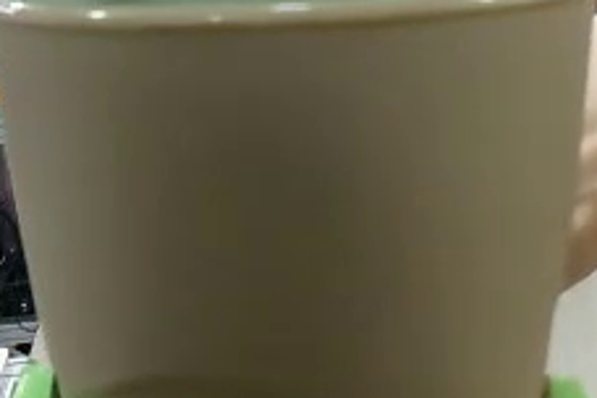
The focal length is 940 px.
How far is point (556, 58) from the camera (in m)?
0.092
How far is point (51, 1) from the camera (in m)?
0.093
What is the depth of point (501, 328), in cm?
10.0
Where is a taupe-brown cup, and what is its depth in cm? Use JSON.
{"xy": [294, 205], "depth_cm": 8.8}
